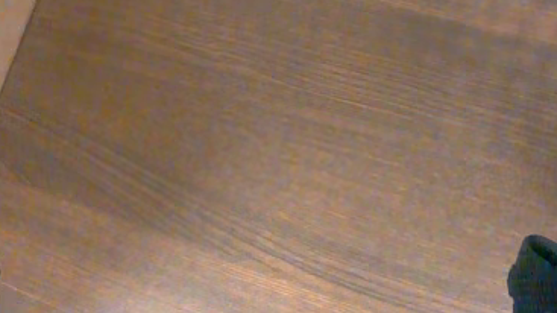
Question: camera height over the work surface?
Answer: about 47.1cm

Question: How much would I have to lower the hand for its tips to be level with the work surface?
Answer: about 37.2cm

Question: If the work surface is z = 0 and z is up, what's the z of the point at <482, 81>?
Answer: about 0.0cm

